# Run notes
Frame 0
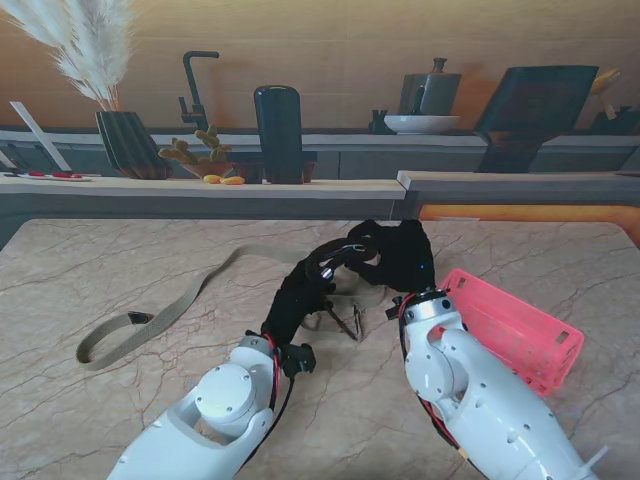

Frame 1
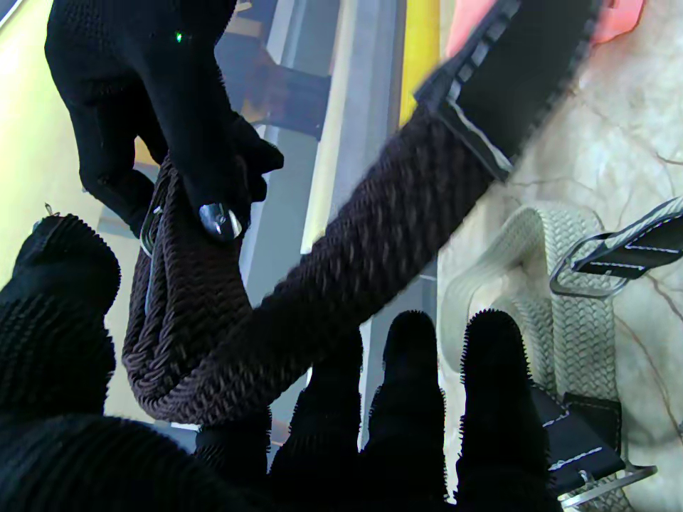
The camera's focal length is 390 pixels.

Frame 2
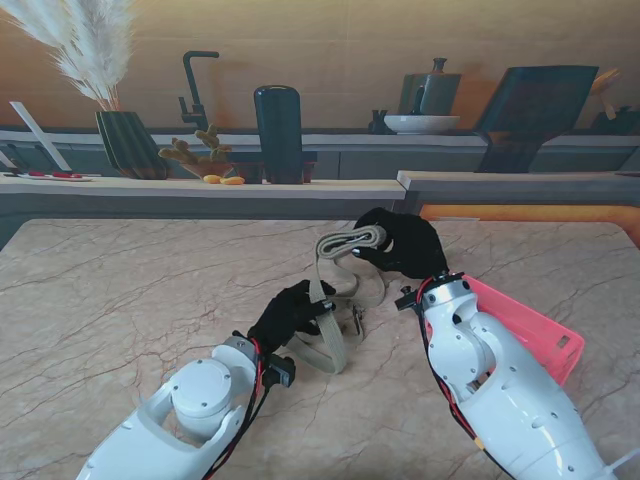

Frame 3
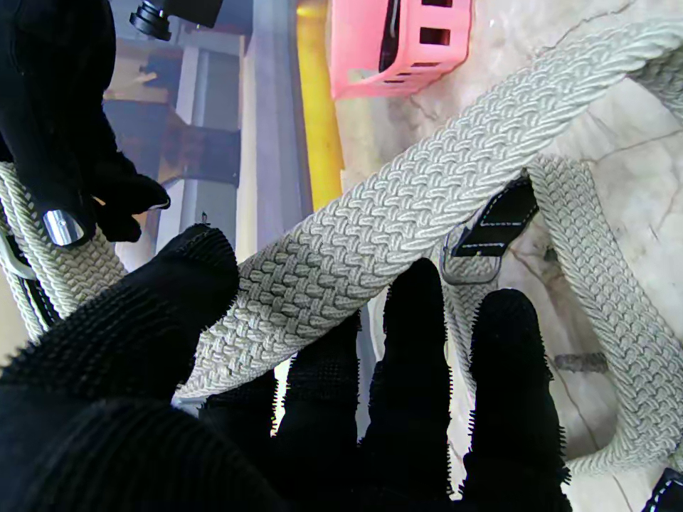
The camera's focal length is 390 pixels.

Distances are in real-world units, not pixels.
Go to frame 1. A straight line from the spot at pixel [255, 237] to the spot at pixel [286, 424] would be 215 mm long.
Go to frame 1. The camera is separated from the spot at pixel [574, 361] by 213 mm.
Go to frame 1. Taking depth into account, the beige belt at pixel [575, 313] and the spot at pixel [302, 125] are 428 mm apart.
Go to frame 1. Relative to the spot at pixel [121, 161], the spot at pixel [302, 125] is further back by 371 mm.
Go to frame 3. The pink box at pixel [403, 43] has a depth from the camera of 277 mm.
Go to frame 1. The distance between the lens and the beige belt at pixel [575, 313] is 221 mm.
